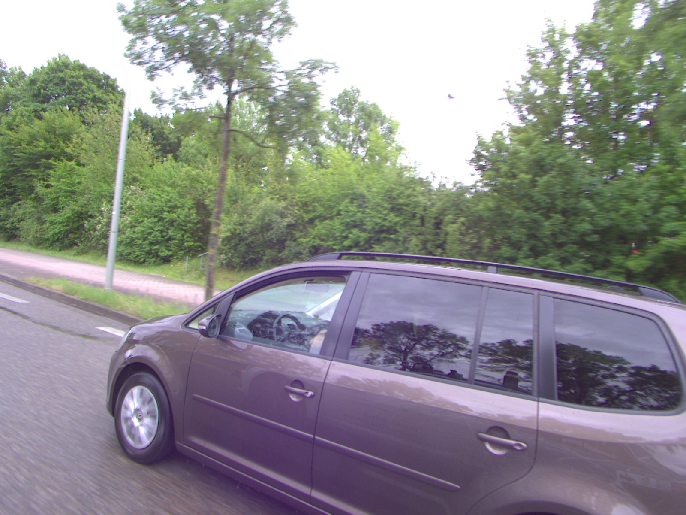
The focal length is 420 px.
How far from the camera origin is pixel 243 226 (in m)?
19.7

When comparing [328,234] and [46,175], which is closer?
[328,234]

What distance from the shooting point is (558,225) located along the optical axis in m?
11.1

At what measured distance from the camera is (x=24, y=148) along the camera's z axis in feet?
95.2

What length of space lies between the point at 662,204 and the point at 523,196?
322cm

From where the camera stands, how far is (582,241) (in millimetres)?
11247

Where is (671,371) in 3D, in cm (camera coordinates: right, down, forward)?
(140, 47, 180)

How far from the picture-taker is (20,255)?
70.6 ft

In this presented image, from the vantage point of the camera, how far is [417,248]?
13190mm

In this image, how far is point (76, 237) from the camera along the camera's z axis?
26491 millimetres

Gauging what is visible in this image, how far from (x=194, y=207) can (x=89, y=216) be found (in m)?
9.61

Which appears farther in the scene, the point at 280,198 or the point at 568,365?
the point at 280,198

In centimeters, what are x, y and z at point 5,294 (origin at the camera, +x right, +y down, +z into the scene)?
(-798, 84, 990)

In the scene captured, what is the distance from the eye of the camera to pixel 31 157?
2924cm

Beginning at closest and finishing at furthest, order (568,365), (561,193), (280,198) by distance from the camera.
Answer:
(568,365)
(561,193)
(280,198)

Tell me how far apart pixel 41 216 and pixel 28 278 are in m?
19.8

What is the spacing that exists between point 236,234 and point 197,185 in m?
5.11

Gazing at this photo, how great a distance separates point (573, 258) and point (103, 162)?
85.0 feet

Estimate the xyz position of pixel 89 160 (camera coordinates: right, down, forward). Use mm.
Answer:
(-15707, -5767, 26234)

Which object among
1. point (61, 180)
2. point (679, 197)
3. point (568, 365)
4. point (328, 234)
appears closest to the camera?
point (568, 365)

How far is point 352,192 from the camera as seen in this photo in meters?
15.5

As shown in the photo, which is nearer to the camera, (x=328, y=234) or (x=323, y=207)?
(x=328, y=234)

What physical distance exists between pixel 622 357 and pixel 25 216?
3714 centimetres
